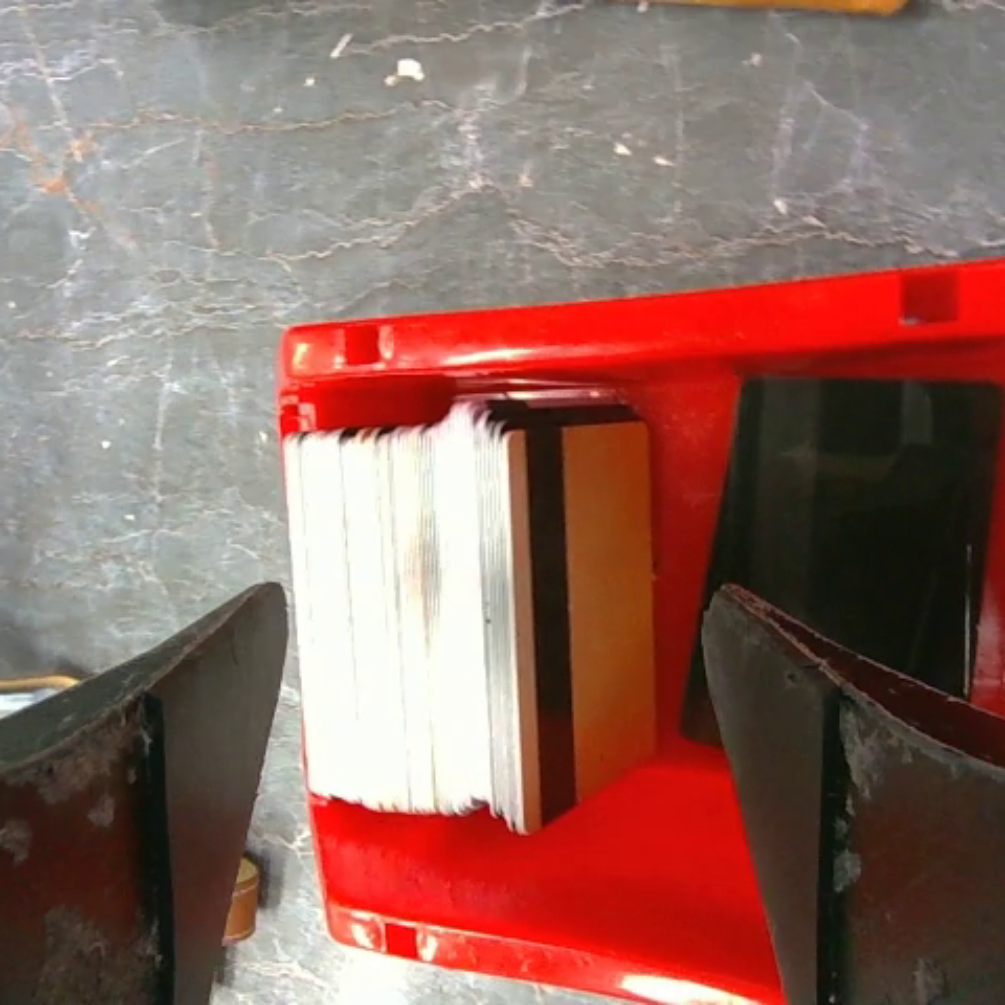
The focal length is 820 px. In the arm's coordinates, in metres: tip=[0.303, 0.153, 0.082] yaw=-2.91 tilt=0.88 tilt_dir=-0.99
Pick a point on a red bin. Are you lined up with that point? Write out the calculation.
Red bin: at (675, 336)
Spot straight below the gripper: (510, 593)
Gap right in the image ≈ 0.033 m
Gap up in the image ≈ 0.046 m
Image right, in the arm's axes = (cos(yaw), sin(yaw)) = (cos(-2.91), sin(-2.91)) = (-0.973, -0.230)
Image up, in the arm's axes = (-sin(yaw), cos(yaw)) = (0.230, -0.973)
Move = gap right · image right + gap up · image up = 0.033 · (-0.973, -0.230) + 0.046 · (0.230, -0.973) = (-0.022, -0.052) m
New position = tip + move = (0.303, 0.153) + (-0.022, -0.052) = (0.281, 0.101) m
Distance to move = √((-0.022)² + (-0.052)²) = 0.056 m
Lined up (within 0.02 m)? 0.056 ≥ 0.02, so no
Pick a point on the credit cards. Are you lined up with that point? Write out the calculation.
Credit cards: at (444, 618)
Spot straight below the gripper: (510, 593)
Gap right in the image ≈ -0.015 m
Gap up in the image ≈ -0.006 m
Image right, in the arm's axes = (cos(yaw), sin(yaw)) = (cos(-2.91), sin(-2.91)) = (-0.973, -0.230)
Image up, in the arm's axes = (-sin(yaw), cos(yaw)) = (0.230, -0.973)
Move = gap right · image right + gap up · image up = -0.015 · (-0.973, -0.230) + (-0.006) · (0.230, -0.973) = (0.013, 0.009) m
New position = tip + move = (0.303, 0.153) + (0.013, 0.009) = (0.316, 0.162) m
Distance to move = √(0.013² + 0.009²) = 0.016 m
Lined up (within 0.02 m)? 0.016 < 0.02, so yes
